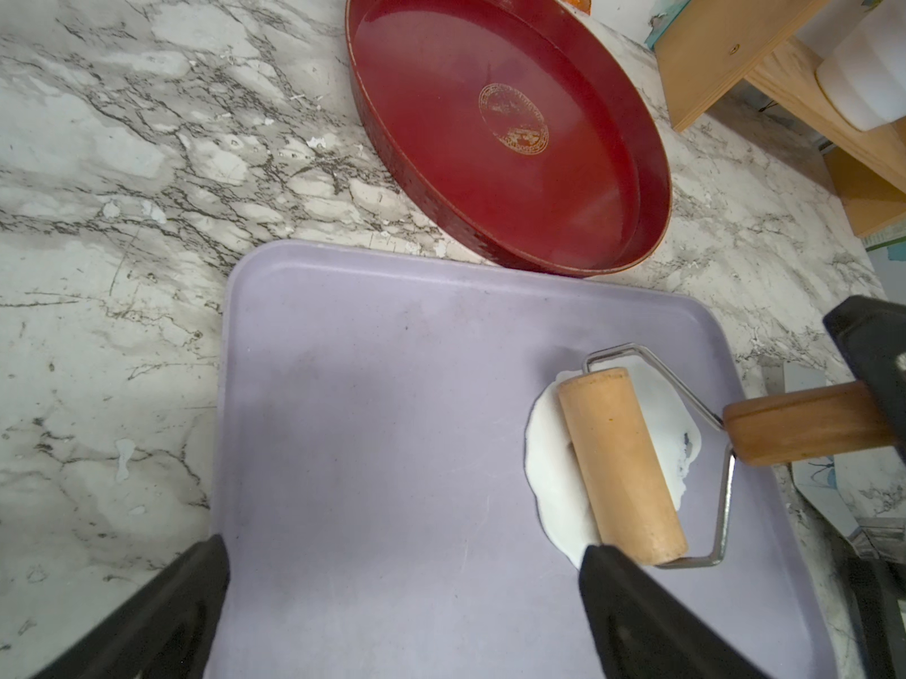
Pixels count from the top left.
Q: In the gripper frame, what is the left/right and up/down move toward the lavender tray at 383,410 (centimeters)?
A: left 1.0; down 3.2
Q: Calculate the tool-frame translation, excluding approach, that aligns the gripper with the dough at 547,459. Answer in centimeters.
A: right 8.7; down 7.2
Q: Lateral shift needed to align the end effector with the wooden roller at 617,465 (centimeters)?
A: right 11.5
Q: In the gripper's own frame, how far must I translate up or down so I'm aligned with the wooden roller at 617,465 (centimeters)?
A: down 5.7
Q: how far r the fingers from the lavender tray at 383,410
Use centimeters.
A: 10.9
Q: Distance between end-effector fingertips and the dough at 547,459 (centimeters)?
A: 16.0
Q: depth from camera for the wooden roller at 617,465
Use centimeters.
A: 20.4
